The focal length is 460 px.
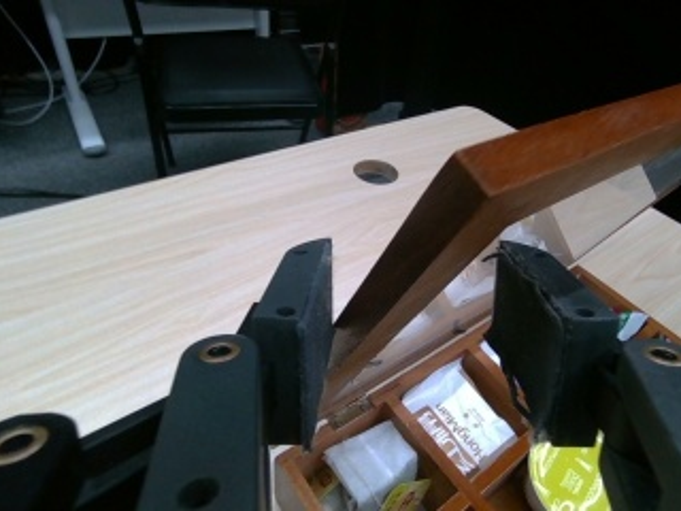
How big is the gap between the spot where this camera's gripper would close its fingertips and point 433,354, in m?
0.155

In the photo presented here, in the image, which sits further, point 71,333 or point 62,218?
point 62,218

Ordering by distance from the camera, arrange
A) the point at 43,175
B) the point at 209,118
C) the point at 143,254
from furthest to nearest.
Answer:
1. the point at 43,175
2. the point at 209,118
3. the point at 143,254

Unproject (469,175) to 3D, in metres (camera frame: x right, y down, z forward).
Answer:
(0.018, -0.011, 0.062)

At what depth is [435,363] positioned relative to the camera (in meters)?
0.260

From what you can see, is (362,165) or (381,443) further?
(362,165)

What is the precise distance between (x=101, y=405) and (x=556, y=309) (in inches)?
11.21

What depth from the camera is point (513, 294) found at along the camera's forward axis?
0.291 feet

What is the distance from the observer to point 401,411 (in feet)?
0.776

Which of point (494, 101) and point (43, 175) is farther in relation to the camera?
point (43, 175)

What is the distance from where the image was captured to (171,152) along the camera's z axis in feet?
4.810

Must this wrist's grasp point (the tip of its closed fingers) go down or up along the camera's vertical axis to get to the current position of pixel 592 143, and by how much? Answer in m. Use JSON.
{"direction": "up", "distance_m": 0.026}

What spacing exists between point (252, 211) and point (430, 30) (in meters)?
1.295

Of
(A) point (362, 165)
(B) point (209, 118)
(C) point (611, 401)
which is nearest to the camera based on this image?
(C) point (611, 401)

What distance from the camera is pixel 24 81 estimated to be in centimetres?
181.6

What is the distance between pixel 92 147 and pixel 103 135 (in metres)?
0.145

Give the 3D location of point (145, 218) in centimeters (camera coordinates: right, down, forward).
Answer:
(-16.7, -3.2, 41.2)

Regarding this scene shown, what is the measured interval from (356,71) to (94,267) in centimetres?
152.0

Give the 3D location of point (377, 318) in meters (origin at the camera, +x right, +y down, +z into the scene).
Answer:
(0.008, 0.013, 0.092)

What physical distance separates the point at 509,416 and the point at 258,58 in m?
1.202

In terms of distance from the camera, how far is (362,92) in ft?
5.761

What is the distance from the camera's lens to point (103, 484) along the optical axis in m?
0.063

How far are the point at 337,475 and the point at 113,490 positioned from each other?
0.569 ft

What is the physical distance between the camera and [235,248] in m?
0.393

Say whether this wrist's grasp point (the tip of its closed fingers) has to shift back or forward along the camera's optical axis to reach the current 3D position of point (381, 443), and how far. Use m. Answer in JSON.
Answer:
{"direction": "forward", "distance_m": 0.119}

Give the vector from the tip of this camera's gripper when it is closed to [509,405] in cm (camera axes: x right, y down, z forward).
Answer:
(7.6, 7.6, 13.8)

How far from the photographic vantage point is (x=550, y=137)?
71mm
